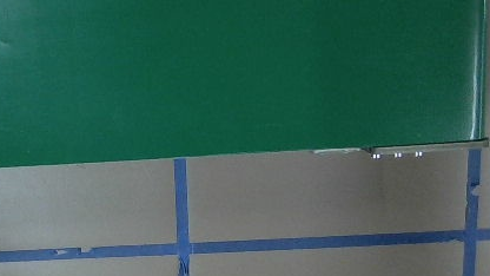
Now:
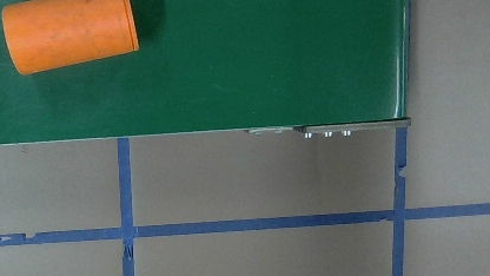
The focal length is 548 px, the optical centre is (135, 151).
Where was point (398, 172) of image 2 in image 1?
[471, 192]
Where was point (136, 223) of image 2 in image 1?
[192, 240]
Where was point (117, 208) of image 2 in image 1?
[173, 224]
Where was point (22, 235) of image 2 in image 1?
[78, 249]
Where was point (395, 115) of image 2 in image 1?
[471, 136]
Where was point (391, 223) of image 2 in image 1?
[462, 243]
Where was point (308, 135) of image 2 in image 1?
[376, 155]
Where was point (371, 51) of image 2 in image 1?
[447, 68]
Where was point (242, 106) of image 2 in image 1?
[306, 127]
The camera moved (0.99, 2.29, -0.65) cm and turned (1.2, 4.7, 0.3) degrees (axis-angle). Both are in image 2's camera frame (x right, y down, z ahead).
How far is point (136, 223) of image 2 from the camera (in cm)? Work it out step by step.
Same point in image 1: (192, 240)
Lens distortion: small
Corrected for the turn = (192, 240) rotated by (-1.2, -4.7, -0.3) degrees = (147, 251)
Parallax in y = 251 − 223 = 28 px
Pixels from centre = 251 − 151 = 100 px
Depth = (focal length × move down − pixels from centre × move ahead) / parallax = (548 × 2.29 − 100 × (-0.65)) / 28 = (1254.92 − (-65)) / 28 = 1319.92 / 28 = 47.1 cm
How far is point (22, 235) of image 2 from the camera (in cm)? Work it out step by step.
Same point in image 1: (78, 249)
Lens distortion: small
Corrected for the turn = (78, 249) rotated by (-1.2, -4.7, -0.3) degrees = (32, 263)
Parallax in y = 263 − 235 = 28 px
Pixels from centre = 263 − 151 = 112 px
Depth = (focal length × move down − pixels from centre × move ahead) / parallax = (548 × 2.29 − 112 × (-0.65)) / 28 = (1254.92 − (-72.8)) / 28 = 1327.72 / 28 = 47.4 cm
